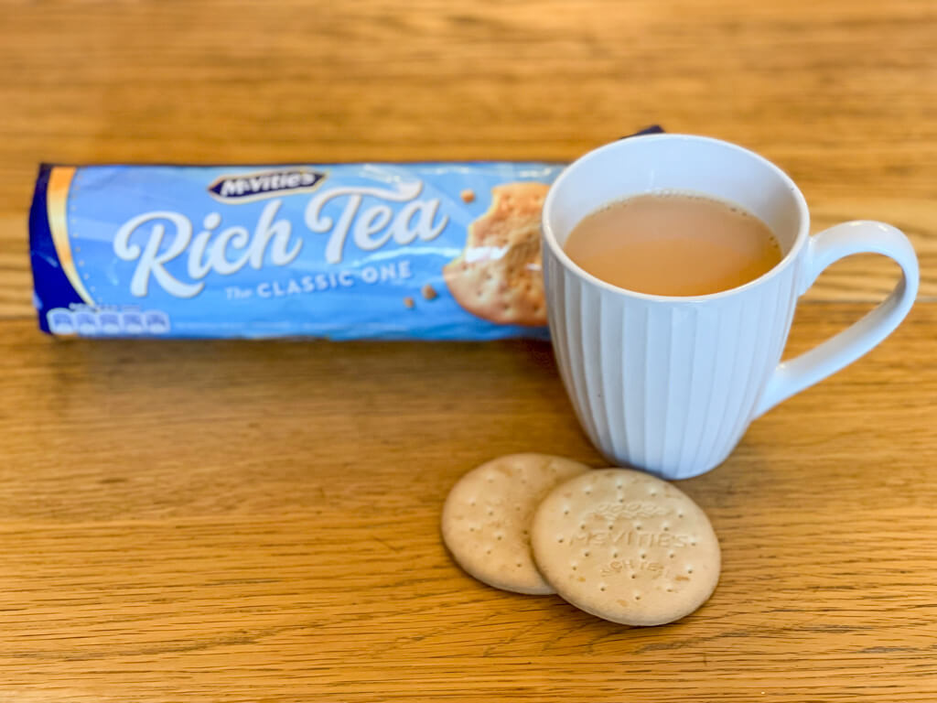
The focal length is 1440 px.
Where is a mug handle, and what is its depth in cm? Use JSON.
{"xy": [860, 329], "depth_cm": 50.7}
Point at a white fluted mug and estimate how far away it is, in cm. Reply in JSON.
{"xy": [695, 342], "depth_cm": 47.0}
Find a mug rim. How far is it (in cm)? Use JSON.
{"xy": [657, 297], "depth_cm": 46.3}
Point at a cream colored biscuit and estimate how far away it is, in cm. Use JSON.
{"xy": [626, 547], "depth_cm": 48.5}
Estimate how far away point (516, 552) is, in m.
0.494
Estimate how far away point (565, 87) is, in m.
0.714
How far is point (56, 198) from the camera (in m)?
0.563
